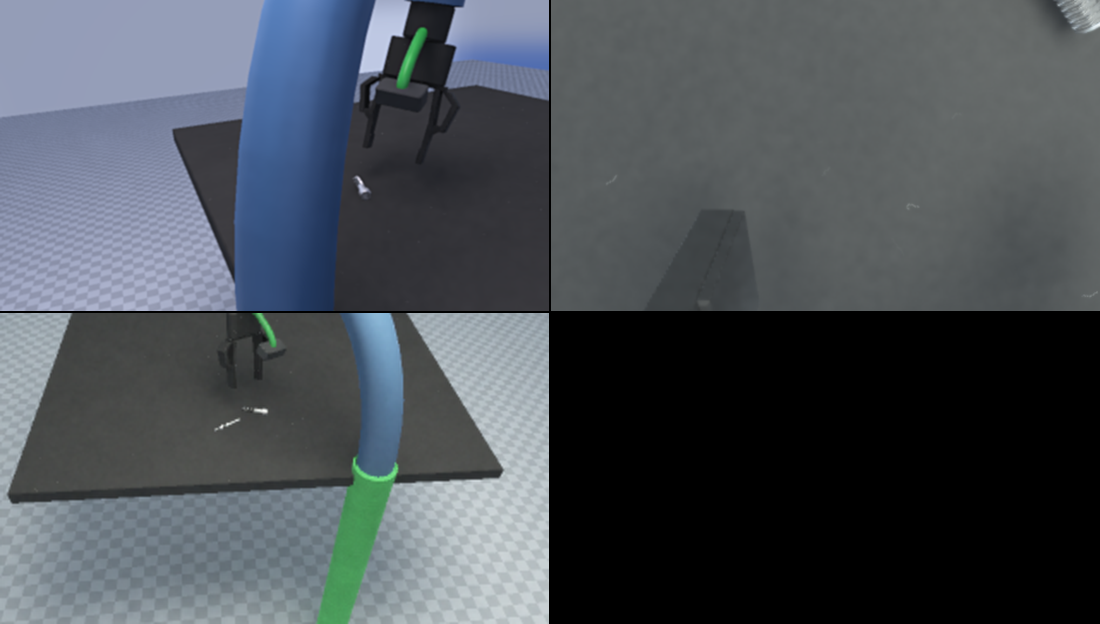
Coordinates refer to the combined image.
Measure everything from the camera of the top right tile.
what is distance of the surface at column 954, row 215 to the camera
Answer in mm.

143 millimeters

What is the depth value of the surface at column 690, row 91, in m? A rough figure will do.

0.13 meters

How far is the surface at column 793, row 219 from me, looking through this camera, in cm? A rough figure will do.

14 centimeters

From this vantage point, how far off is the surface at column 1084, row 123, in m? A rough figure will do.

0.14 meters

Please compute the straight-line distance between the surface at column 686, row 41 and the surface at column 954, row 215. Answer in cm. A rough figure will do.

8 centimeters

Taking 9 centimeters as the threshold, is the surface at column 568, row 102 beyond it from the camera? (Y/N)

Y

